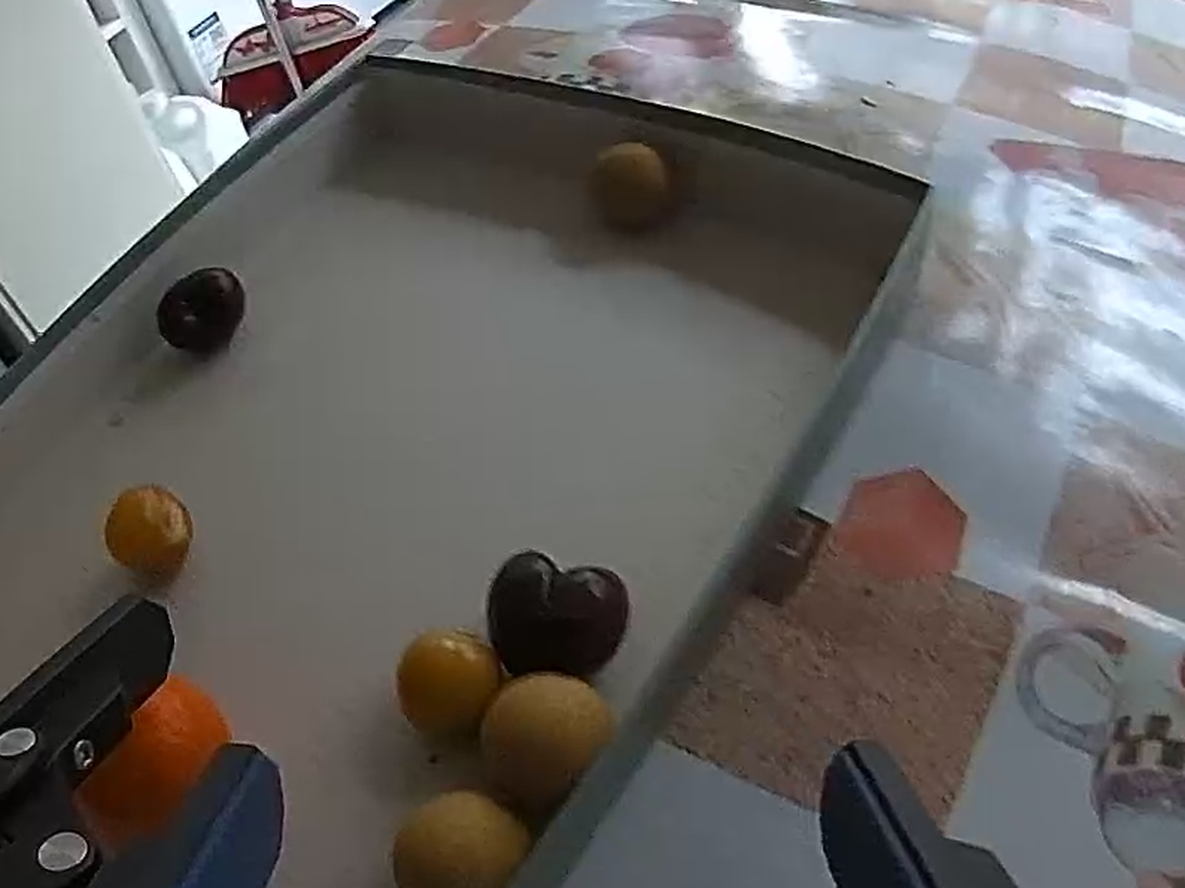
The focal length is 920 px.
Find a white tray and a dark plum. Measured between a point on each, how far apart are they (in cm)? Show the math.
White tray: at (798, 453), depth ~ 18.1 cm
Dark plum: at (558, 611), depth ~ 17.7 cm
Offset in the image plane ~ 5.8 cm
Depth offset = 18.1 - 17.7 = 0.4 cm
Straight-line distance = sqrt(offset in the image plane**2 + depth offset**2) = sqrt(5.8**2 + 0.4**2) = 5.8 cm
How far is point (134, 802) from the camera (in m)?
0.16
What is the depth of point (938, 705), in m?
0.18
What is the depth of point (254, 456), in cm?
24.1
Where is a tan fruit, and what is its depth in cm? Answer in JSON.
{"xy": [549, 735], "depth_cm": 16.3}
